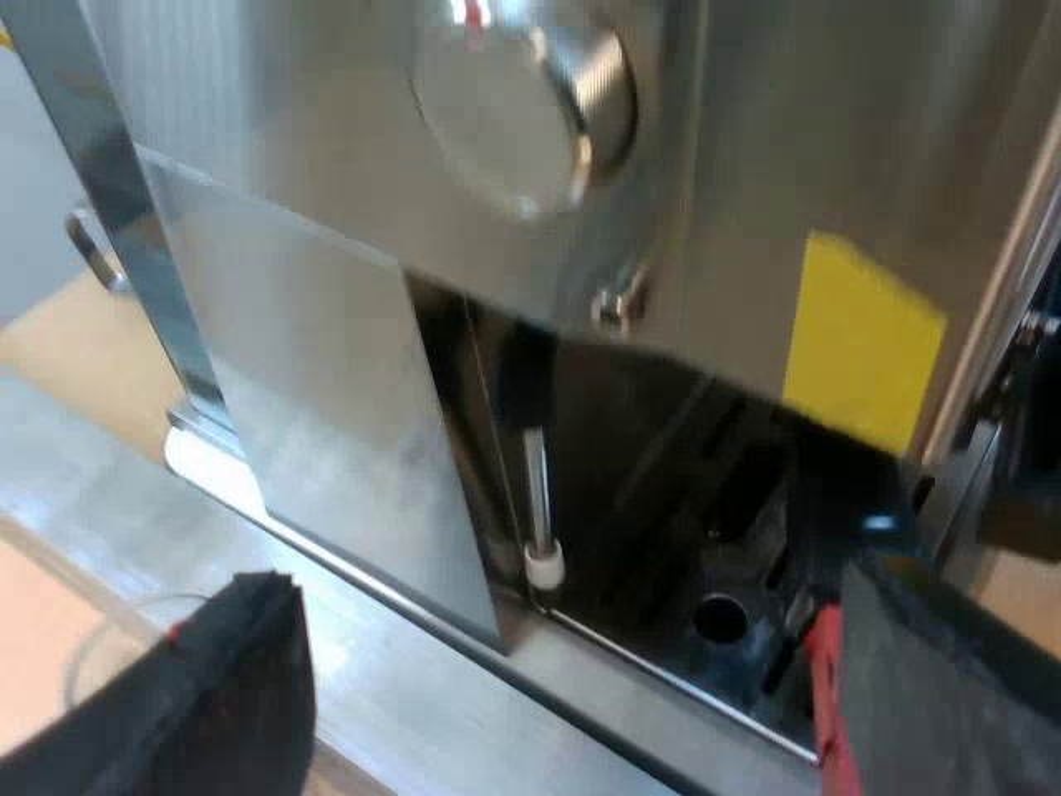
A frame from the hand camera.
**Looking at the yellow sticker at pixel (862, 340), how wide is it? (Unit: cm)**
roughly 2.5 cm

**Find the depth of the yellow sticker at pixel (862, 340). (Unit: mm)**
roughly 178 mm

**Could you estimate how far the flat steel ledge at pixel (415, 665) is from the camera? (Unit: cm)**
roughly 35.1 cm

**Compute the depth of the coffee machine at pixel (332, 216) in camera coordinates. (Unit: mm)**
roughly 239 mm

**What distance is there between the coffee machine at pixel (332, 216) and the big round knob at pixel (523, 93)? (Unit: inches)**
roughly 3.5 in

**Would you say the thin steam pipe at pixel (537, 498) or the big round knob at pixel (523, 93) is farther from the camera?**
the thin steam pipe

